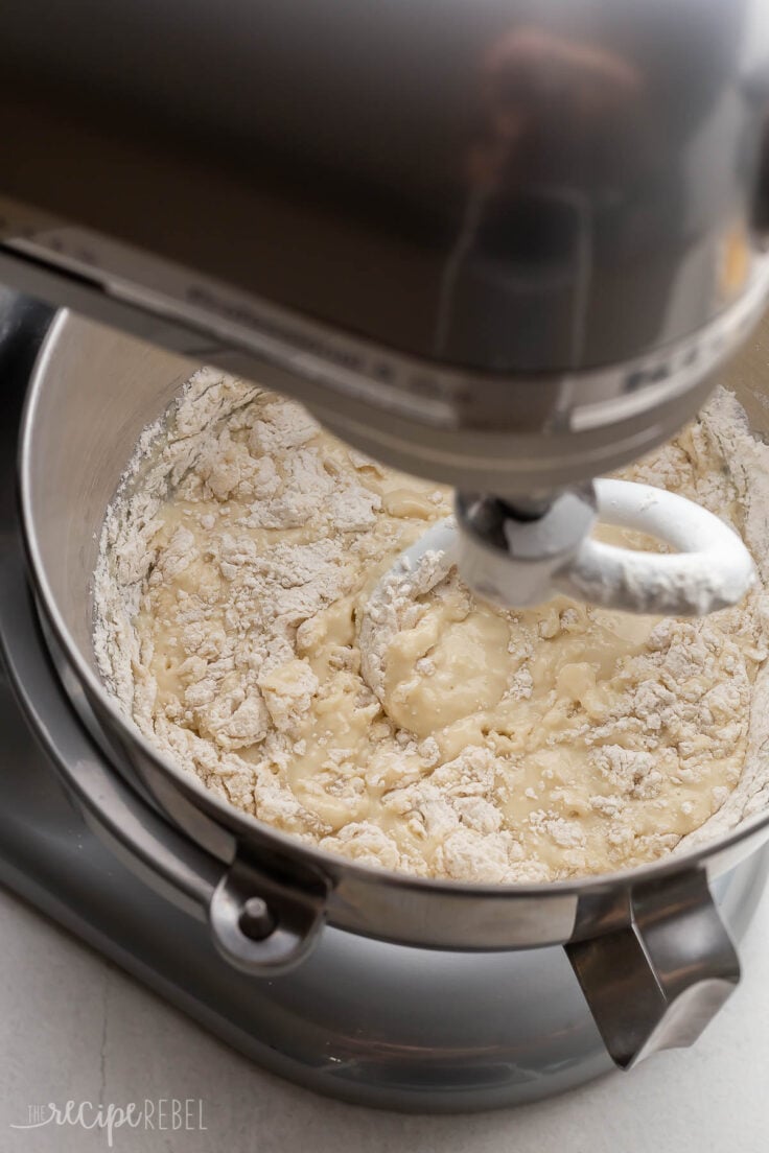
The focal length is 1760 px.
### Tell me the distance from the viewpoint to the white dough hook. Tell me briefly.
Maybe 49.1 cm.

